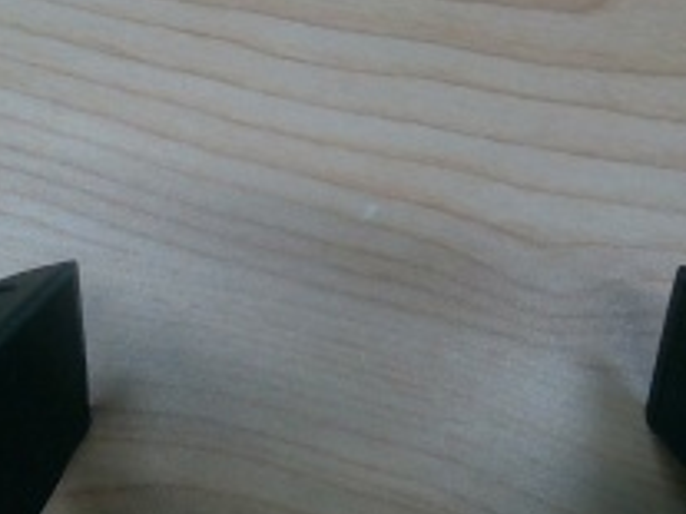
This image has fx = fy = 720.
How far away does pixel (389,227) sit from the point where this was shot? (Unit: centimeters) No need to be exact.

12 cm

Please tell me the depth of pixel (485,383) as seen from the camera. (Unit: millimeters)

106 mm

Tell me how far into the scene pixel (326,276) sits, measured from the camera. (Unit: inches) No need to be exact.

4 in

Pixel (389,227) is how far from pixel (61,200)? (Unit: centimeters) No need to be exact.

5 cm

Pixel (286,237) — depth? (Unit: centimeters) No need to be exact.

12 cm

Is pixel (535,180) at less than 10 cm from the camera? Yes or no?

no

